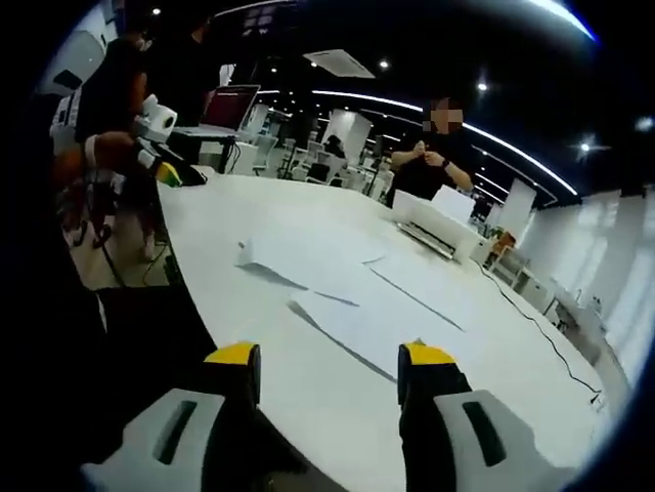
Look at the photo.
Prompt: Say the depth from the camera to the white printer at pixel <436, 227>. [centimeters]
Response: 82.9

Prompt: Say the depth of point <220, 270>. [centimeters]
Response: 27.7

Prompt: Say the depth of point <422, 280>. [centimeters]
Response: 48.8

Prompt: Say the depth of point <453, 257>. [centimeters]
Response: 79.5

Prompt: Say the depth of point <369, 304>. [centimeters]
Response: 33.0

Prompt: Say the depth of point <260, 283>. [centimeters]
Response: 28.6

